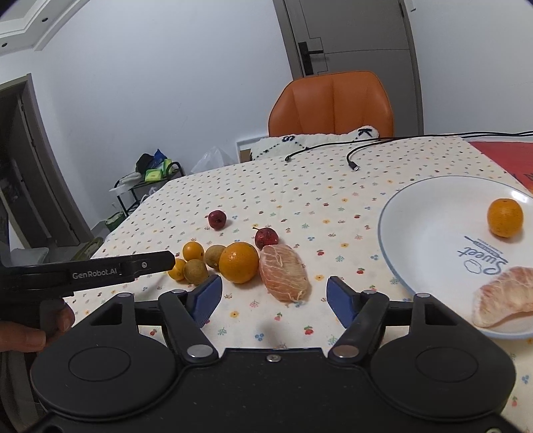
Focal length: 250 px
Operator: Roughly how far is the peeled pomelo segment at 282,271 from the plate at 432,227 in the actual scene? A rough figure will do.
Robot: 156 millimetres
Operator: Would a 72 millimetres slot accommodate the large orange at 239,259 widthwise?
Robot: yes
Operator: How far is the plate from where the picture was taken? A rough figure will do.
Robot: 214 millimetres
